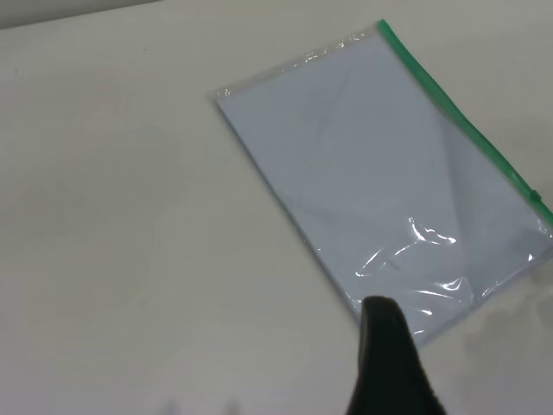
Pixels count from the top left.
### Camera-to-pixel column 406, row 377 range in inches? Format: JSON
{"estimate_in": 3.5}

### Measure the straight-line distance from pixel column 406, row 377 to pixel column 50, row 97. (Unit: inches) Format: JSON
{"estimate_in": 19.4}

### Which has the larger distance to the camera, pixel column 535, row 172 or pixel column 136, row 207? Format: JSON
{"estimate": "pixel column 535, row 172"}

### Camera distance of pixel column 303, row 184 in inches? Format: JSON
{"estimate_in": 20.2}

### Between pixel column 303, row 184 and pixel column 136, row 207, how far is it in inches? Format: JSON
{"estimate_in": 6.2}

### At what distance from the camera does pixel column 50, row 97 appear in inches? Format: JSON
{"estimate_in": 19.7}

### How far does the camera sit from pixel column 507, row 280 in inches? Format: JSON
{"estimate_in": 20.0}

